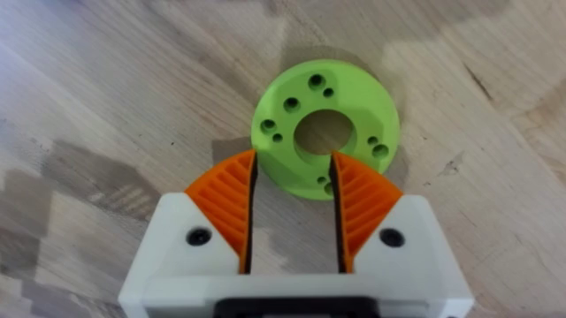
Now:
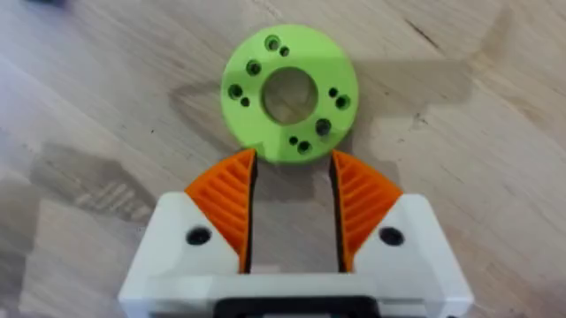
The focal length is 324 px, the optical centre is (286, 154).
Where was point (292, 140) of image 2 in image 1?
[320, 179]
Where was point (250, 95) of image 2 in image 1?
[284, 132]
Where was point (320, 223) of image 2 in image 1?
[331, 245]
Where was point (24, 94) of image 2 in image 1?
[30, 88]
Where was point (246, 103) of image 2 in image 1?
[278, 139]
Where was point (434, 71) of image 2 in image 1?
[480, 123]
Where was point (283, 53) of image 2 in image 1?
[326, 94]
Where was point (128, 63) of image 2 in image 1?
[149, 70]
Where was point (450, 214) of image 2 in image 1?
[456, 252]
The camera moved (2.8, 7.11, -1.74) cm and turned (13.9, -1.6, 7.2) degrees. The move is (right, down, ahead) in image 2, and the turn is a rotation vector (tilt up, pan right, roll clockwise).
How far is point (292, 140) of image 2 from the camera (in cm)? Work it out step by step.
Match in image 1: (320, 179)
Lens distortion: small
Without the rotation = (320, 179) rotated by (-13.9, 1.6, -7.2) degrees = (339, 256)
Disparity in y = 256 - 140 = 116 px
Pixels from centre = 256 - 154 = 102 px
Depth = (focal length × move down - pixels from centre × move ahead) / disparity = (324 × 7.11 - 102 × (-1.74)) / 116 = (2303.64 - (-177.48)) / 116 = 2481.12 / 116 = 21.4 cm
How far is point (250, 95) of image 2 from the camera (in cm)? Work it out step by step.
Match in image 1: (284, 132)
Lens distortion: small
Without the rotation = (284, 132) rotated by (-13.9, 1.6, -7.2) degrees = (295, 211)
Disparity in y = 211 - 95 = 116 px
Pixels from centre = 211 - 154 = 57 px
Depth = (focal length × move down - pixels from centre × move ahead) / disparity = (324 × 7.11 - 57 × (-1.74)) / 116 = (2303.64 - (-99.18)) / 116 = 2402.82 / 116 = 20.7 cm
